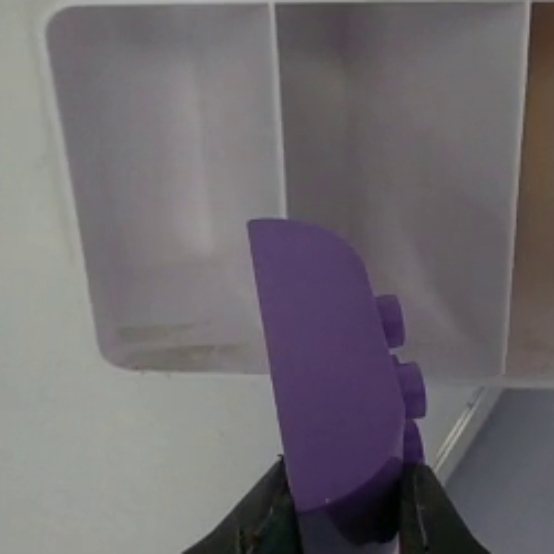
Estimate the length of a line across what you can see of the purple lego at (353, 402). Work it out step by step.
Actual size ≈ 2.5 cm
Opposite edges: (277, 416), (423, 390)
Size in pixels = sqrt((423 - 277)^2 + (416 - 390)^2) = 148 px
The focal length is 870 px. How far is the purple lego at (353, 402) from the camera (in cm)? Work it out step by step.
Depth = focal length * actual size / size in pixels = 870 * 2.5 / 148 = 14.7 cm
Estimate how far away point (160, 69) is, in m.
0.27
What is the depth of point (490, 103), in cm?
20.4
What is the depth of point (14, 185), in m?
0.27
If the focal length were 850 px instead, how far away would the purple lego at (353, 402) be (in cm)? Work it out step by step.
Depth = focal length * actual size / size in pixels = 850 * 2.5 / 148 = 14.4 cm
